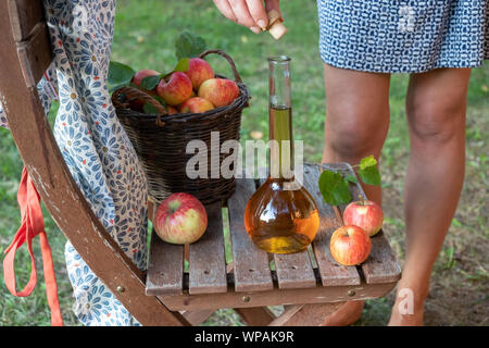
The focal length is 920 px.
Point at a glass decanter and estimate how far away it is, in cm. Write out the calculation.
Location: (281, 191)
Edge pixels: (279, 57), (281, 252)
Apparent size = √((281 − 279)² + (252 − 57)²) = 195 px
Real size ≈ 27.9 cm
Distance = focal length × real size ÷ apparent size = 920 × 27.9 ÷ 195 = 131.6 cm
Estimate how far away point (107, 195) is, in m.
1.302
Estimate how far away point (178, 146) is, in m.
1.387
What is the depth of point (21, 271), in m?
2.055
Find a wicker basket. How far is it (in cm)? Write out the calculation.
Location: (175, 138)
Edge pixels: (129, 138), (238, 139)
Apparent size = √((238 − 129)² + (139 − 138)²) = 109 px
Real size ≈ 16.4 cm
Distance = focal length × real size ÷ apparent size = 920 × 16.4 ÷ 109 = 138.4 cm
